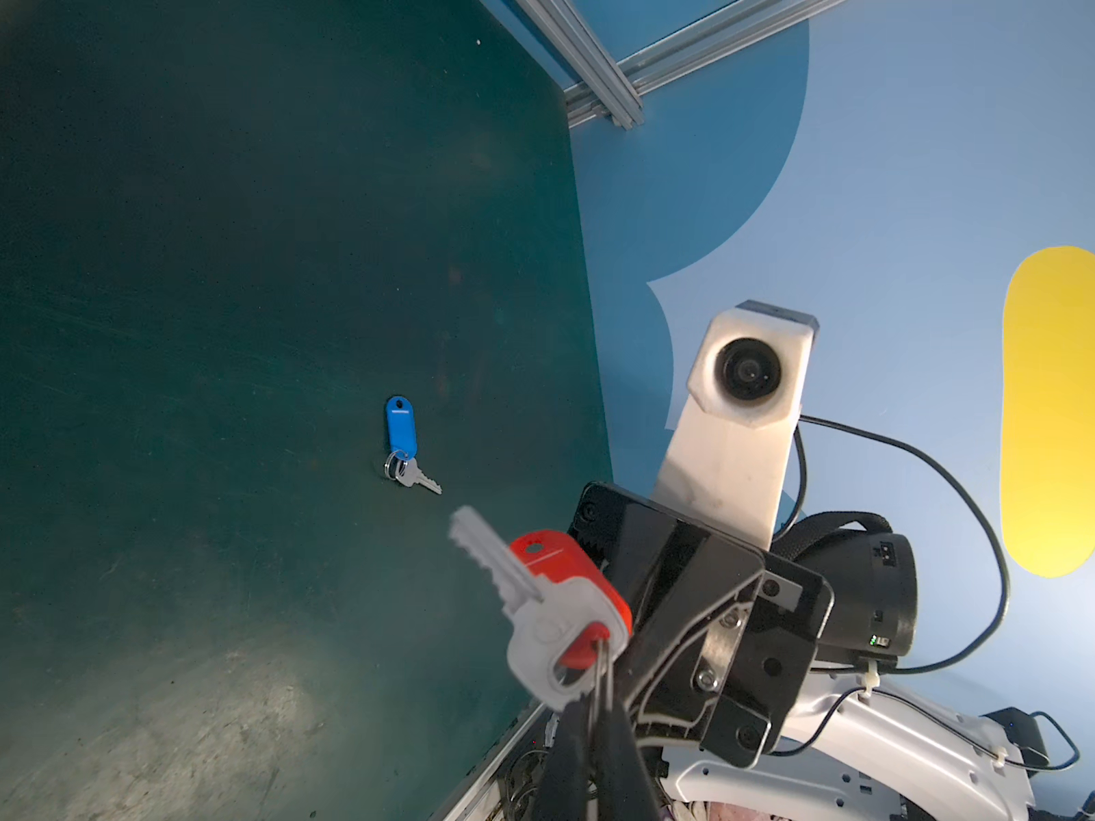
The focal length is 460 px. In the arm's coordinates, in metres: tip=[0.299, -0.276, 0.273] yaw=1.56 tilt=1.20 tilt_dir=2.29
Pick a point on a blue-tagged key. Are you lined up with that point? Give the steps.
Blue-tagged key: at (404, 443)
Spot straight below the gripper: (87, 637)
Gap right in the image ≈ 0.157 m
Gap up in the image ≈ 0.115 m
Image right, in the arm's axes = (cos(yaw), sin(yaw)) = (cos(1.56), sin(1.56)) = (0.011, 1.000)
Image up, in the arm's axes = (-sin(yaw), cos(yaw)) = (-1.000, 0.011)
Move = gap right × image right + gap up × image up = 0.157 × (0.011, 1.000) + 0.115 × (-1.000, 0.011) = (-0.113, 0.158) m
Goal = tip + move = (0.299, -0.276) + (-0.113, 0.158) = (0.186, -0.118) m
Distance to move = √((-0.113)² + 0.158²) = 0.194 m
Lined up (within 0.02 m)? 0.194 ≥ 0.02, so no
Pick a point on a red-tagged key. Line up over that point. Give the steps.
Red-tagged key: at (545, 624)
Spot straight below the gripper: (87, 637)
Gap right in the image ≈ 0.006 m
Gap up in the image ≈ 0.016 m
Image right, in the arm's axes = (cos(yaw), sin(yaw)) = (cos(1.56), sin(1.56)) = (0.011, 1.000)
Image up, in the arm's axes = (-sin(yaw), cos(yaw)) = (-1.000, 0.011)
Move = gap right × image right + gap up × image up = 0.006 × (0.011, 1.000) + 0.016 × (-1.000, 0.011) = (-0.016, 0.006) m
Goal = tip + move = (0.299, -0.276) + (-0.016, 0.006) = (0.283, -0.270) m
Distance to move = √((-0.016)² + 0.006²) = 0.017 m
Lined up to begin with (within 0.02 m)? 0.017 < 0.02, so yes
